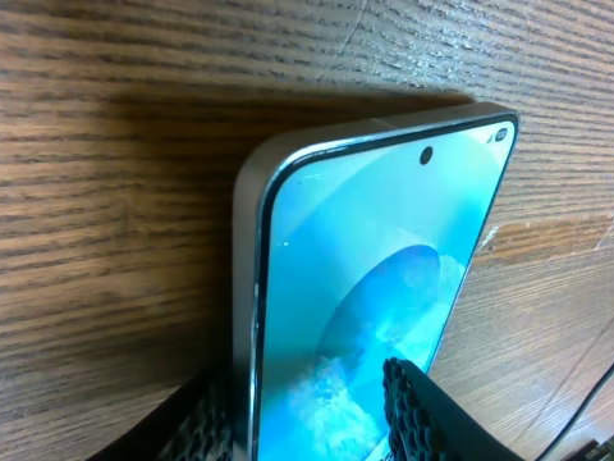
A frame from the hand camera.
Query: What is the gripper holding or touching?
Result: The gripper's fingers are around the lower part of a phone, though it's unclear whether they are gripping it.
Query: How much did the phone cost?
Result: Can't tell from the photo.
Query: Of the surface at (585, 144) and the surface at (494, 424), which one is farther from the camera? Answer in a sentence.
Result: When the surface at (494, 424) and the surface at (585, 144) are compared by camera distance, the farther is the surface at (494, 424).
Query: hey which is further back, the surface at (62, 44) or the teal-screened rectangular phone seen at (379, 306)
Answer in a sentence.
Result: Of the surface at (62, 44) and the teal-screened rectangular phone seen at (379, 306), the one sitting further away is the teal-screened rectangular phone seen at (379, 306).
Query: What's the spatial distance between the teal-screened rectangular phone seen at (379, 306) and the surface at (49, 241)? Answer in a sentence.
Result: The Euclidean distance from the teal-screened rectangular phone seen at (379, 306) to the surface at (49, 241) measures 6.4 cm.
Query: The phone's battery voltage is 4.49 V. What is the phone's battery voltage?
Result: The phone's battery voltage is 4.49 V.
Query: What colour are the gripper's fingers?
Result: Black.
